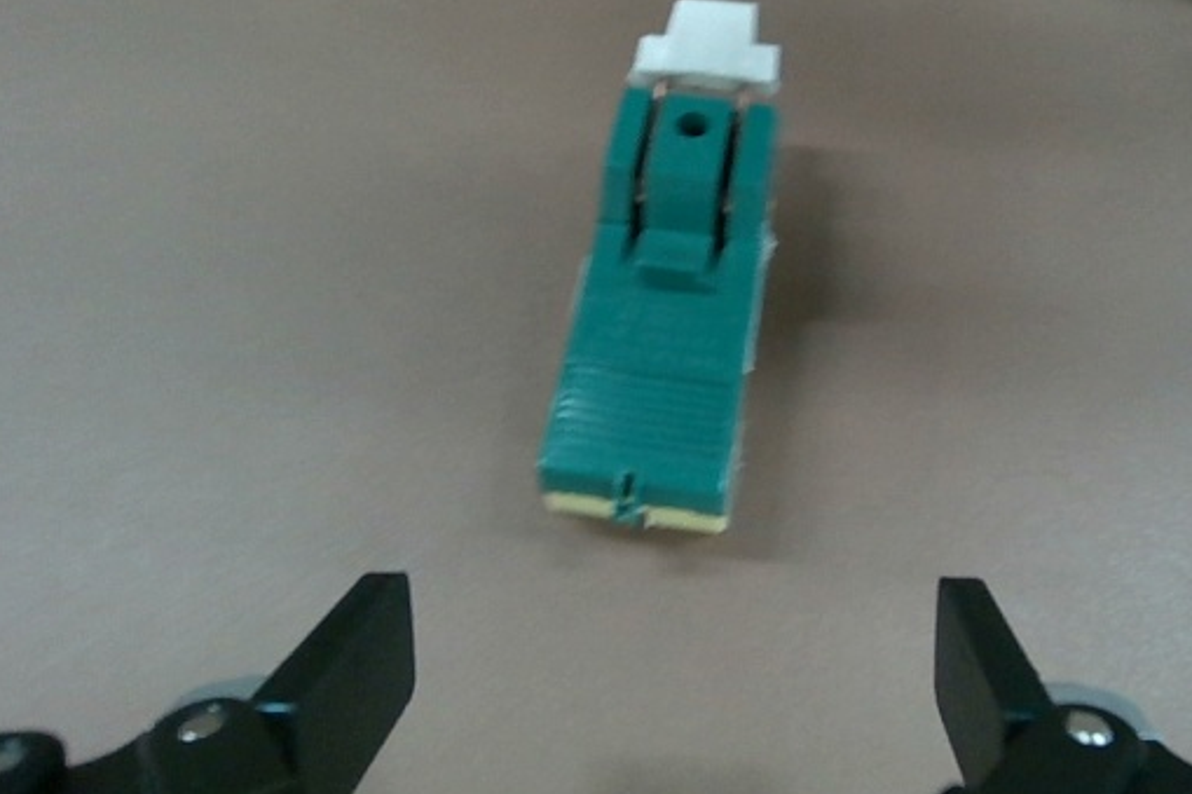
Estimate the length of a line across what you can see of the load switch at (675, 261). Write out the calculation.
Actual size ≈ 4.4 cm
Edges: (590, 248), (763, 276)
Size in the image = √((763 − 590)² + (276 − 248)²) = 175 px
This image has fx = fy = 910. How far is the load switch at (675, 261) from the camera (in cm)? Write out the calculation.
Distance from the camera = focal length × actual size / size in the image = 910 × 4.4 / 175 = 22.9 cm
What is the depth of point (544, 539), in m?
0.22
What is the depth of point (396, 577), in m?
0.15
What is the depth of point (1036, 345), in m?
0.26
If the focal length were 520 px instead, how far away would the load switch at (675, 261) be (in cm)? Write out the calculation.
Distance from the camera = focal length × actual size / size in the image = 520 × 4.4 / 175 = 13.1 cm
